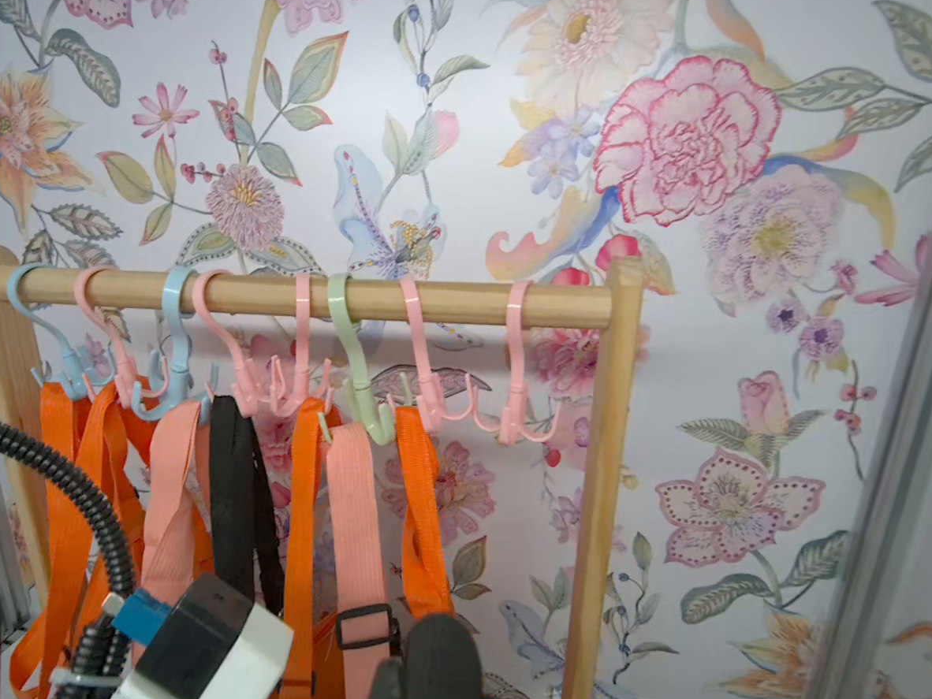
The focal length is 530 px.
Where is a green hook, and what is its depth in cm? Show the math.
Pixel: (378, 418)
Endpoints: (328, 279), (383, 444)
Span in pixels = √((383 − 328)² + (444 − 279)²) = 174 px
Real span ≈ 12.8 cm
Distance = focal length × real span / span in pixels = 530 × 12.8 / 174 = 39.0 cm
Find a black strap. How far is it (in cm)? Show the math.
Pixel: (241, 500)
Endpoints: (210, 510), (272, 501)
Span in pixels = √((272 − 210)² + (510 − 501)²) = 63 px
Real span ≈ 5.2 cm
Distance = focal length × real span / span in pixels = 530 × 5.2 / 63 = 43.7 cm
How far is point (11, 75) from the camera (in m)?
0.656
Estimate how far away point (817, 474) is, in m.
0.596
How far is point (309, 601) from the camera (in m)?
0.429
